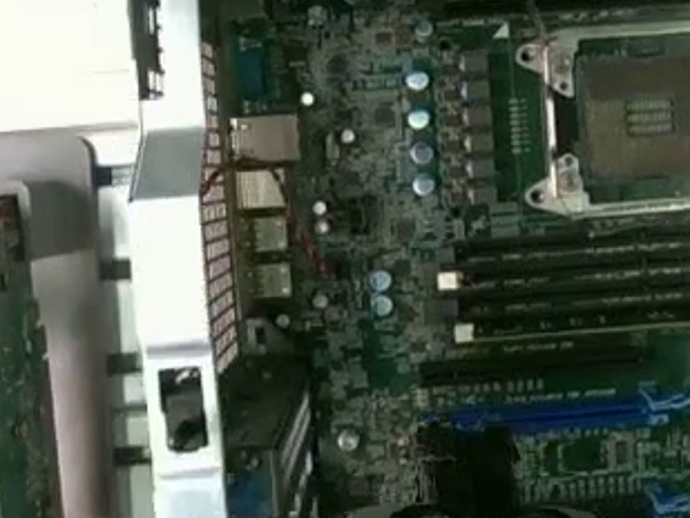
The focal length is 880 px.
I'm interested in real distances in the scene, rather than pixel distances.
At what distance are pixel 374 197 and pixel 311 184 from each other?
25 millimetres

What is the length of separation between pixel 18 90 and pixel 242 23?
10.7 centimetres

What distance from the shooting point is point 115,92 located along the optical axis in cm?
37.2

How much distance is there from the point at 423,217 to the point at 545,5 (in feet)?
0.32

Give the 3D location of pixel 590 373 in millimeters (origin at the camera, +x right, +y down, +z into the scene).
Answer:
(99, 46, 352)

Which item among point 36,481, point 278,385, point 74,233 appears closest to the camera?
point 278,385

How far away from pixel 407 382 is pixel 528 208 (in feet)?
0.28

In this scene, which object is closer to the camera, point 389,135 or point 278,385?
point 278,385

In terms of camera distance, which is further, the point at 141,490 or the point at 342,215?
the point at 141,490

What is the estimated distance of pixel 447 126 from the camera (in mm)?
346

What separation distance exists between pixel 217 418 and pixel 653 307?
0.677 feet

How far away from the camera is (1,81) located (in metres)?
0.38

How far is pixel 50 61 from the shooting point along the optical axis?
374 millimetres

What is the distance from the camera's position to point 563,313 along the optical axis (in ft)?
1.14

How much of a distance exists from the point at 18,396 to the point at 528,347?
192 millimetres

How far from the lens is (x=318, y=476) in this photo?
363mm

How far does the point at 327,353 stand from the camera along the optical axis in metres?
0.36

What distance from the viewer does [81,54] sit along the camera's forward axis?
0.37 m

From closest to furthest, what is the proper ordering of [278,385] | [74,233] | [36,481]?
[278,385] < [36,481] < [74,233]

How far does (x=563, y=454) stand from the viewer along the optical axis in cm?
35.6

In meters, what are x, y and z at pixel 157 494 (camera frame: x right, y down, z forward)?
(-0.043, 0.054, 0.212)

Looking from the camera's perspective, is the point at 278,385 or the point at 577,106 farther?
the point at 577,106

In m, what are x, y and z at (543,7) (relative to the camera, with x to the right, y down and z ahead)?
(0.079, -0.100, 0.339)
